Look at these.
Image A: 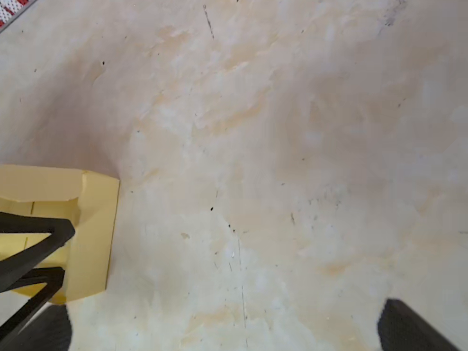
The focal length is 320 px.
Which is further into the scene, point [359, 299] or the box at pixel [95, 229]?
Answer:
Of the pair point [359, 299] and the box at pixel [95, 229], the one farther out is the box at pixel [95, 229].
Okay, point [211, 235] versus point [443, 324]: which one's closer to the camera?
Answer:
Weighing point [211, 235] against point [443, 324] for camera distance, the nearer is point [443, 324].
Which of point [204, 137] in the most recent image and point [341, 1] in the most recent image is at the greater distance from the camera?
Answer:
Seen from the camera, of point [204, 137] in the most recent image and point [341, 1] in the most recent image the further one is point [204, 137] in the most recent image.
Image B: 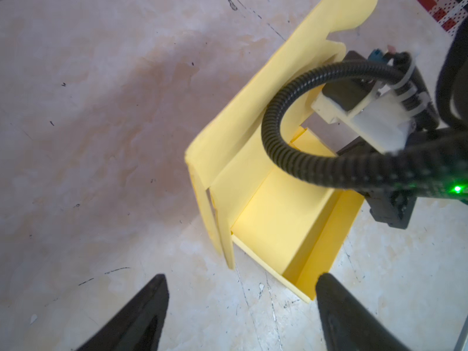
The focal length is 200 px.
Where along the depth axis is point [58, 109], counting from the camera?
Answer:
The camera sees point [58, 109] at a depth of 9.4 inches.
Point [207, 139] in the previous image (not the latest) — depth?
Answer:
Point [207, 139] in the previous image (not the latest) appears at a camera distance of 11.1 inches.
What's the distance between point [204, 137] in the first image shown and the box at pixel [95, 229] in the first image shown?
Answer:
The distance of point [204, 137] in the first image shown from the box at pixel [95, 229] in the first image shown is about 5.3 inches.
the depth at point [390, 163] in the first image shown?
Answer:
Looking through the camera, point [390, 163] in the first image shown is about 8.3 inches away.
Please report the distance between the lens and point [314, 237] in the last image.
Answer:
The distance from the camera to point [314, 237] in the last image is 10.0 inches.
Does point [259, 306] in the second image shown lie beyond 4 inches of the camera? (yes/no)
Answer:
yes
